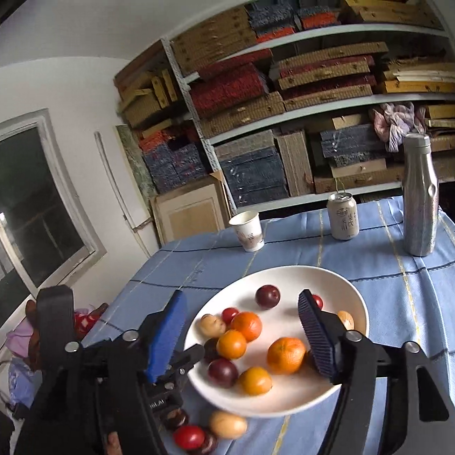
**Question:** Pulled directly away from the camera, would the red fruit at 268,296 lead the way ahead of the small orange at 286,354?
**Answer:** yes

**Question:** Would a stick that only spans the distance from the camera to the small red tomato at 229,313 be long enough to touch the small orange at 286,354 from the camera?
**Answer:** yes

